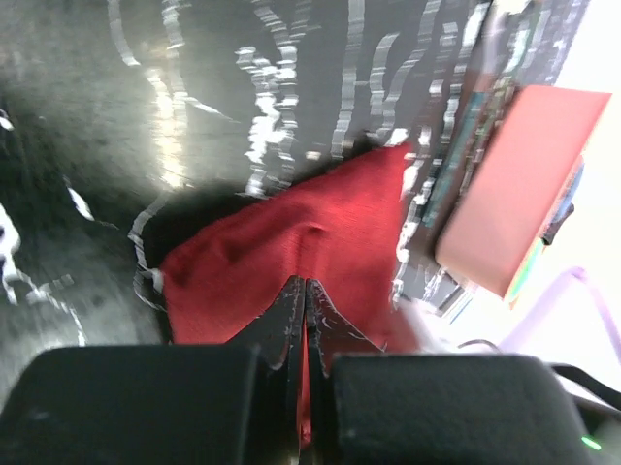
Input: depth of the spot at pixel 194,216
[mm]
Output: 140
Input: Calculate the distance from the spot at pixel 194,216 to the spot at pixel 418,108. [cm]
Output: 17.0
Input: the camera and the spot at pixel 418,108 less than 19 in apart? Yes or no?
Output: yes
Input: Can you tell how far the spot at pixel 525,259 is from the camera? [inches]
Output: 14.0
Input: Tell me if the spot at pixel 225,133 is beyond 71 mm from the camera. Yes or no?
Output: yes
